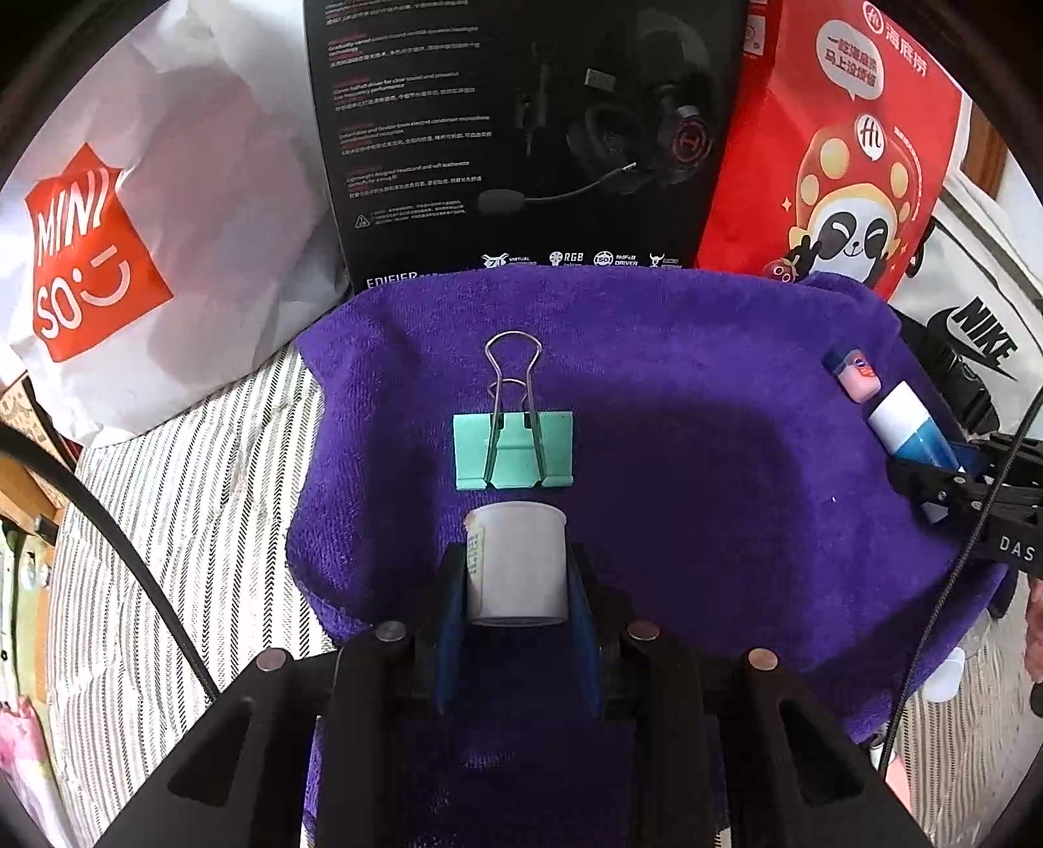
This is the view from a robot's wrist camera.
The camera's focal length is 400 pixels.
Let me check the distance from the teal binder clip at x=523, y=449 to the small white cylinder at x=515, y=540. -> About 4.0 centimeters apart.
Measure the width of the small white cylinder at x=515, y=540 from the image. -> 2.7 centimeters
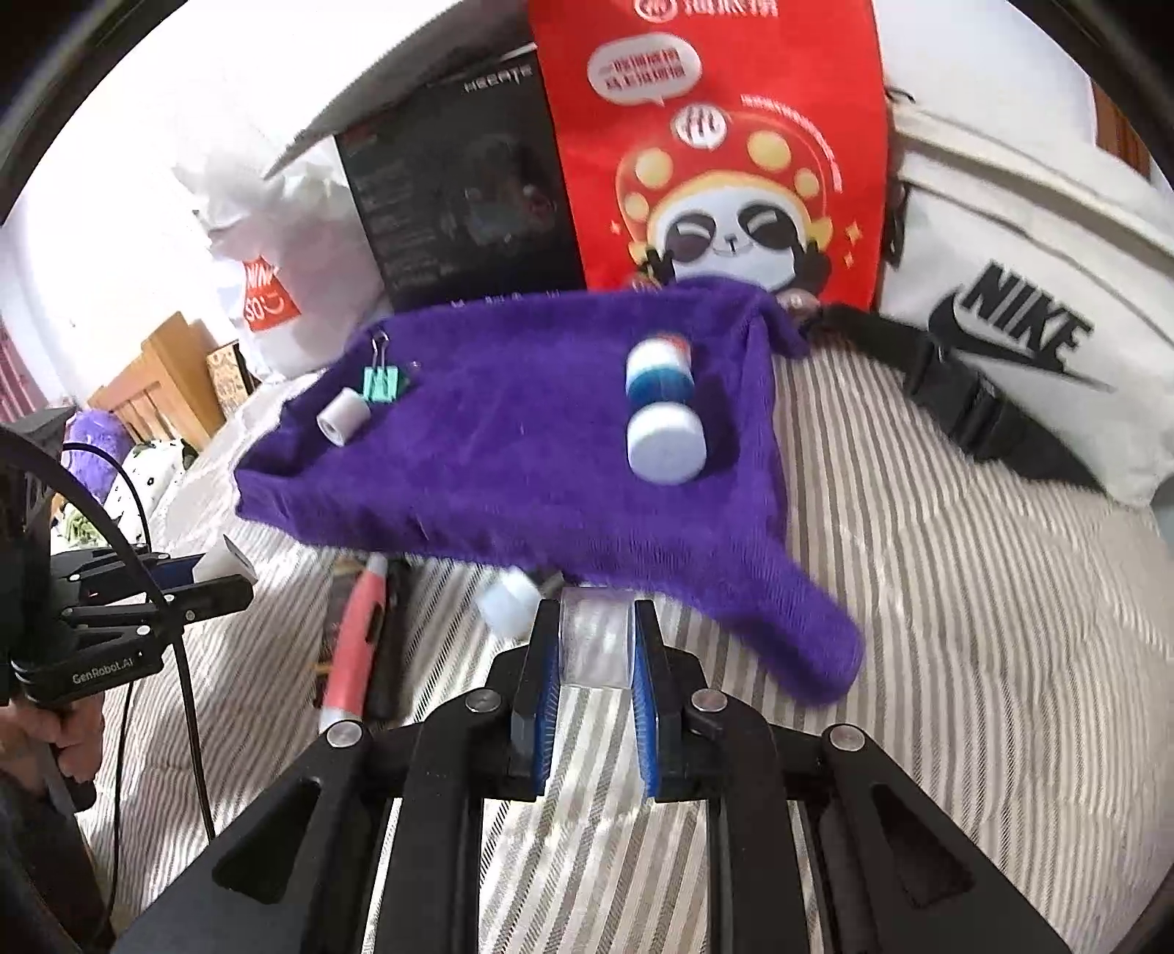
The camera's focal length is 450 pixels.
Let me check the distance from the white cap at x=666, y=435 to the black strap at x=976, y=415. -> About 18.1 centimeters apart.
Measure the width of the white cap at x=666, y=435 from the image. -> 3.4 centimeters
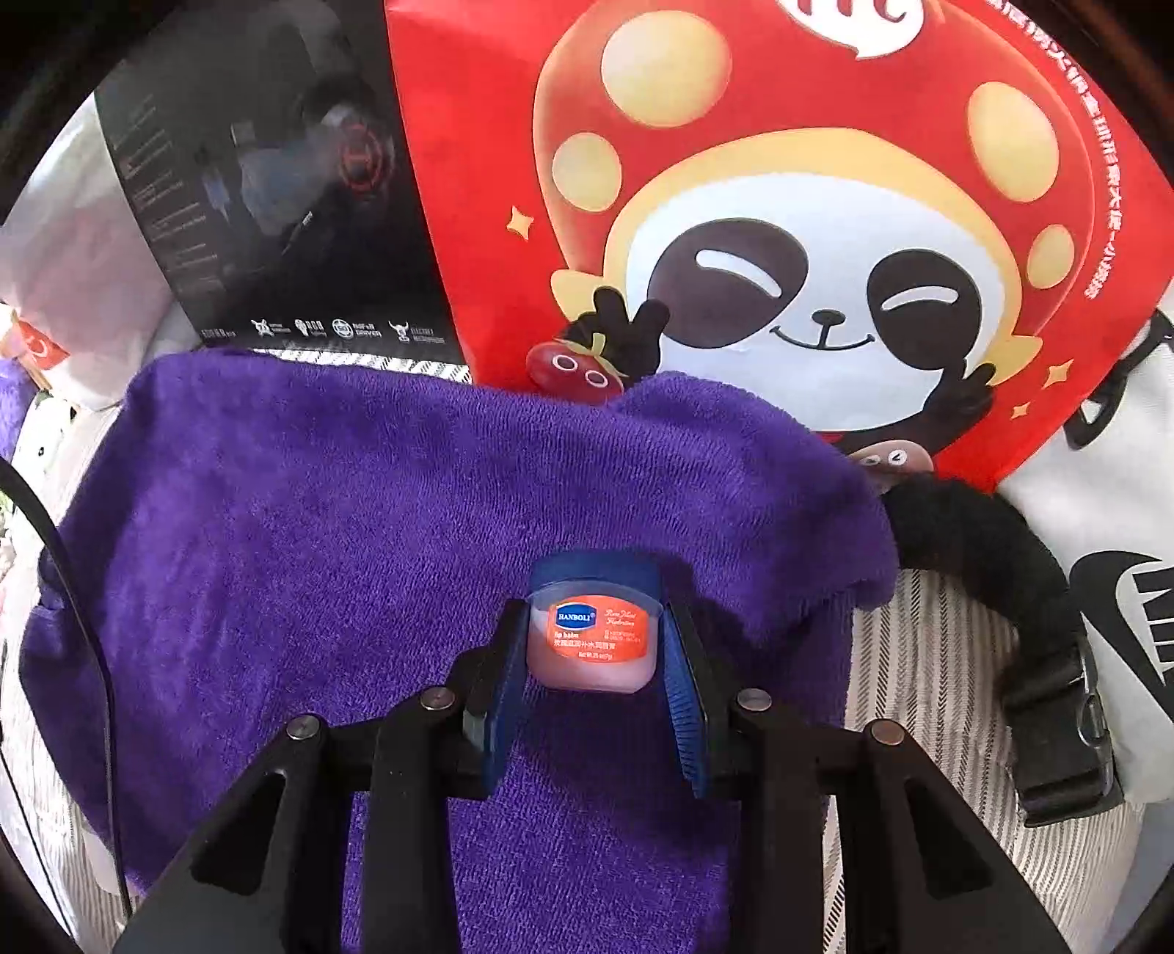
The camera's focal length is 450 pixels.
Let me check the distance from the lip balm jar at x=596, y=607 to the purple towel at x=283, y=538. -> About 12.0 centimeters apart.
Measure the width of the lip balm jar at x=596, y=607 from the image. -> 3.3 centimeters
